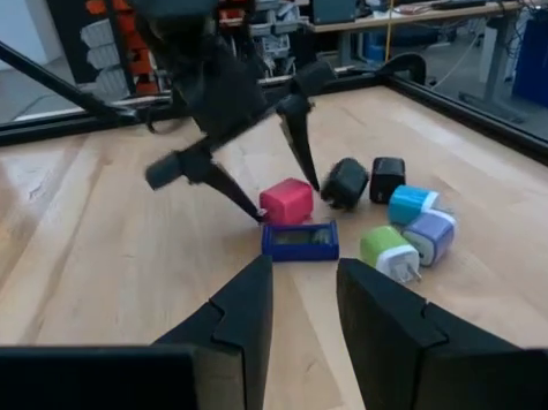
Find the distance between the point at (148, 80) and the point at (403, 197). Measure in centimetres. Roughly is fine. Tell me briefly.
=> ~265 cm
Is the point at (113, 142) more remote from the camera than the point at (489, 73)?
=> No
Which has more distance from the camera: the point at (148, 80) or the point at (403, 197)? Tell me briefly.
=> the point at (148, 80)
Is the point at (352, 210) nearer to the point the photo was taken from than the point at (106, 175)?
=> Yes
